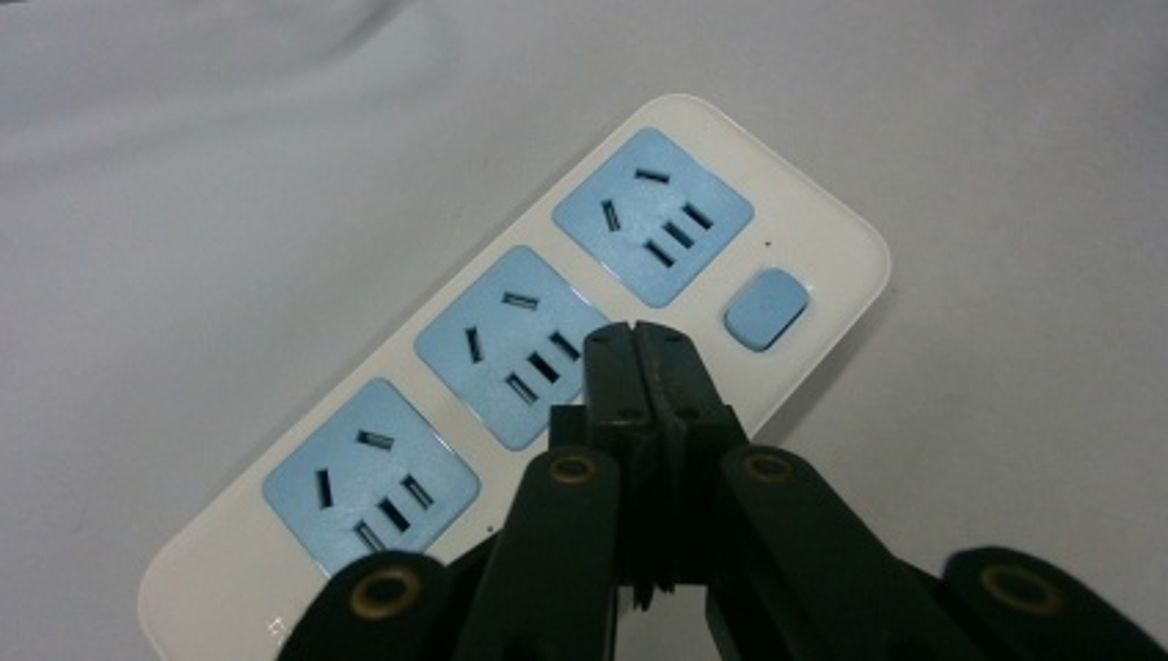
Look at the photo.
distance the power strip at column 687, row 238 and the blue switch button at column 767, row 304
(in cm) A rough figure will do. 2 cm
